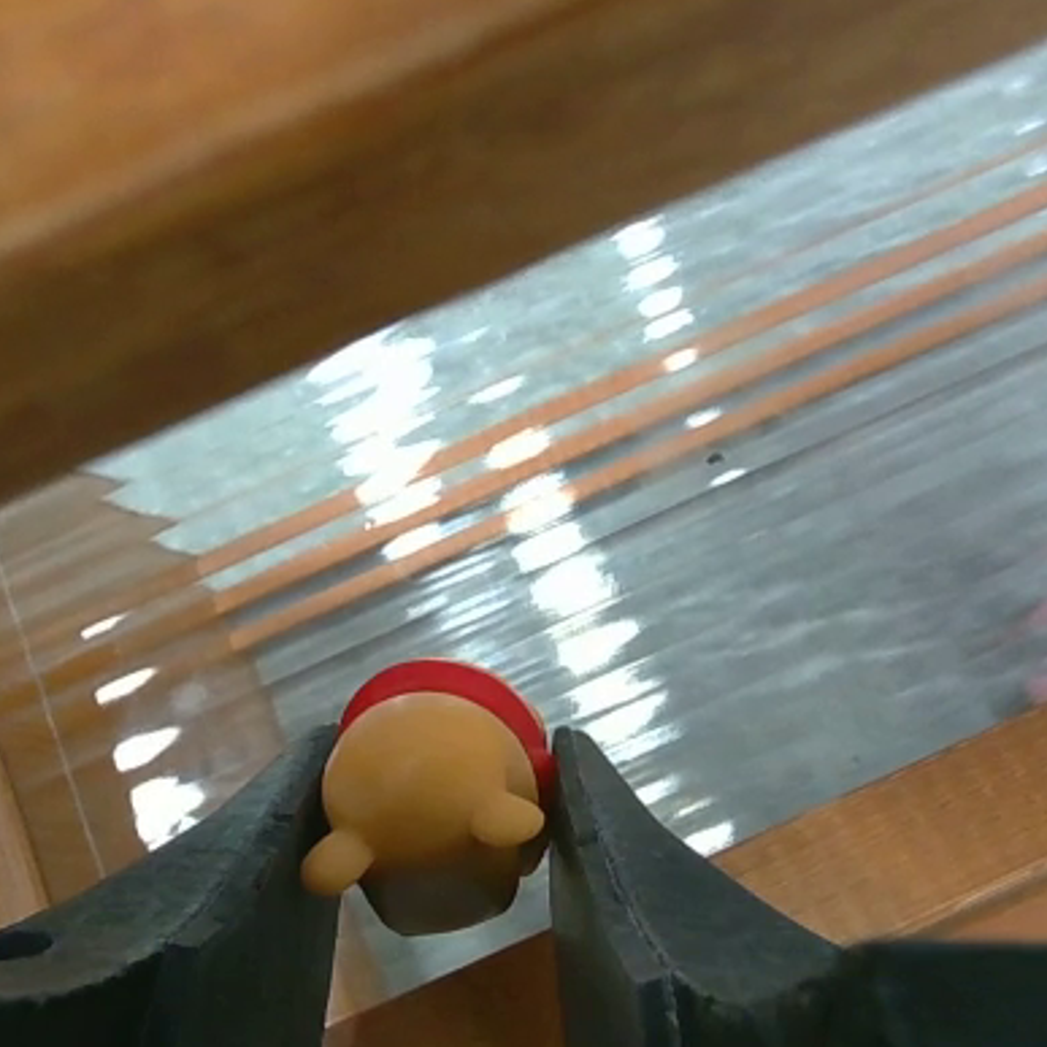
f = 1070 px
Q: For the small orange bear toy at [442, 764], is its width over 4 cm?
a. No b. Yes
A: a
Q: Depth of the small orange bear toy at [442, 764] from the viewer?
a. 11.2 cm b. 18.2 cm
A: a
